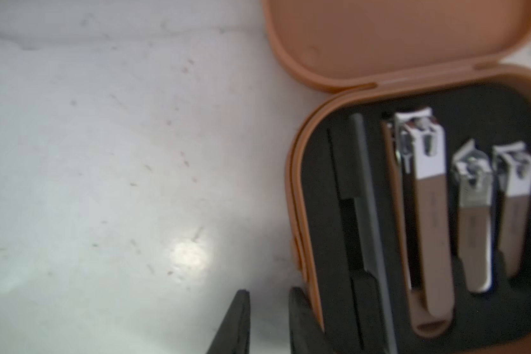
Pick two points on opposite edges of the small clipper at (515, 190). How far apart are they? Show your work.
Real span ≈ 4.5 cm
Opposite edges: (513, 143), (520, 266)
Span in the image = √((520 - 513)² + (266 - 143)²) = 123 px
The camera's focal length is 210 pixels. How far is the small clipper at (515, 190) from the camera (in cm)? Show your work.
Distance from the camera = focal length · real span / span in the image = 210 · 4.5 / 123 = 7.7 cm
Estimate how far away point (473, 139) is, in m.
0.082
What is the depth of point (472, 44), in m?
0.088
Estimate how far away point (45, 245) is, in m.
0.096
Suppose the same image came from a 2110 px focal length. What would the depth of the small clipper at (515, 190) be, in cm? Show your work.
Distance from the camera = focal length · real span / span in the image = 2110 · 4.5 / 123 = 77.2 cm
